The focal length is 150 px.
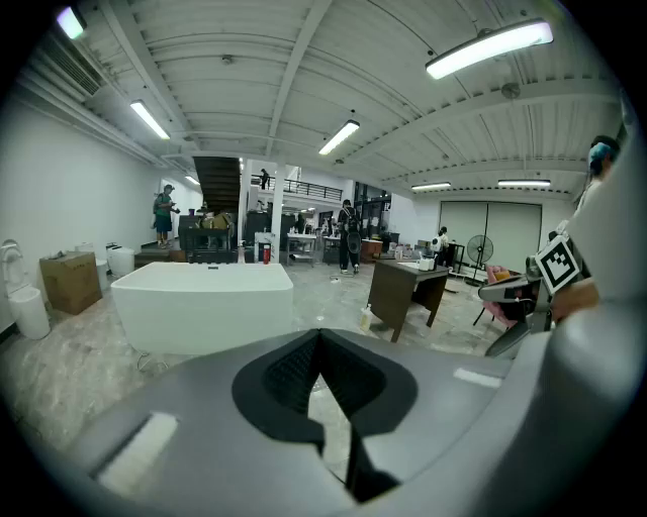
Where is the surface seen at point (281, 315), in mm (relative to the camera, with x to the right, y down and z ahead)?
(-287, 460, 1086)

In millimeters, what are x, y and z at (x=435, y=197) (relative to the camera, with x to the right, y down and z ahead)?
(4480, -2235, 4880)

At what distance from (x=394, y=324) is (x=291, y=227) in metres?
3.455

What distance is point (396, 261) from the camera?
153.5 centimetres

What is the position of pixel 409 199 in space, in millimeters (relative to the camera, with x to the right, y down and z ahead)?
(3755, -2313, 5602)

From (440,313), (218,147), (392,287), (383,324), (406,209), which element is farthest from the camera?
(406,209)

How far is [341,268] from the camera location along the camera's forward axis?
3.963 meters

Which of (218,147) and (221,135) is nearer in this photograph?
(221,135)

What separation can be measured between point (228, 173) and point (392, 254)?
6340mm

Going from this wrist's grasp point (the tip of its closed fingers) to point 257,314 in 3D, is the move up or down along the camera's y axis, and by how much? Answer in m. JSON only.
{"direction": "down", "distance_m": 0.376}

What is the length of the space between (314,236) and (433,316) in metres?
2.948

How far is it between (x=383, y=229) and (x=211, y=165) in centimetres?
647.4

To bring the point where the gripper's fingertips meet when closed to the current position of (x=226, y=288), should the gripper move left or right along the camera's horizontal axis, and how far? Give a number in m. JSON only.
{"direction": "left", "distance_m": 0.645}

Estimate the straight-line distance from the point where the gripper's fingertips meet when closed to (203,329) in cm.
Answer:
122.5

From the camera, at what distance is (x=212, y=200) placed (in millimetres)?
4231

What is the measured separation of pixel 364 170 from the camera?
426.7cm

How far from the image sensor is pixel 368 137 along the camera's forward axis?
98.50 inches

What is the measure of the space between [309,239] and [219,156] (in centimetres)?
307.1

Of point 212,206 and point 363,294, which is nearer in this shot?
point 363,294

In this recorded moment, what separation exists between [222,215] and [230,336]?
10.126ft

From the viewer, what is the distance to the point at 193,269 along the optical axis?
1215 millimetres

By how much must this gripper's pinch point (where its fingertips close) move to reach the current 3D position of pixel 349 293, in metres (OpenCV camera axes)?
(0.486, 0.592, 2.365)

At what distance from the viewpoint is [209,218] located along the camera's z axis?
3.172m

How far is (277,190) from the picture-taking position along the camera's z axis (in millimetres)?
3570

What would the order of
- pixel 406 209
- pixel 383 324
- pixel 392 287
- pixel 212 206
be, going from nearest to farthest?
1. pixel 392 287
2. pixel 383 324
3. pixel 212 206
4. pixel 406 209

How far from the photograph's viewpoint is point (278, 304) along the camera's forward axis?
3.473 feet

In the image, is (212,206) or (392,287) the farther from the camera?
(212,206)
